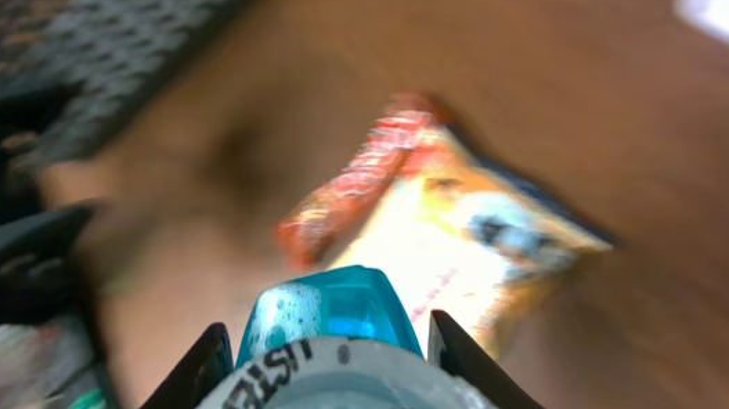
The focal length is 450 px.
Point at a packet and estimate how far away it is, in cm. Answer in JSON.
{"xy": [471, 241], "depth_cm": 30.1}
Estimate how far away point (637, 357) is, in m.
0.278
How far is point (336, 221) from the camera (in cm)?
37.4
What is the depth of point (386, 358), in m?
0.071
